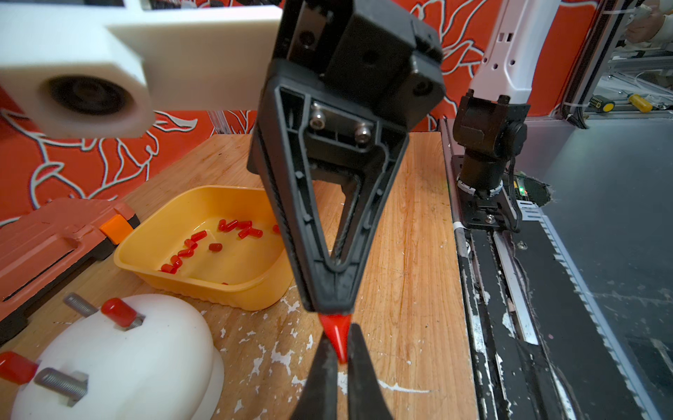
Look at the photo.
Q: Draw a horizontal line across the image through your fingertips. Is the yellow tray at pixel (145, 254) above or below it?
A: above
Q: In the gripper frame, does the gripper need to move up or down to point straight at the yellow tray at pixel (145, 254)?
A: down
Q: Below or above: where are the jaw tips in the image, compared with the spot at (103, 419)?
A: above
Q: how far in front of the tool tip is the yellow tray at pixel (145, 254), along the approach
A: ~21.1 centimeters
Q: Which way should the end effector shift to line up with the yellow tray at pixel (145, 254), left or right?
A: left
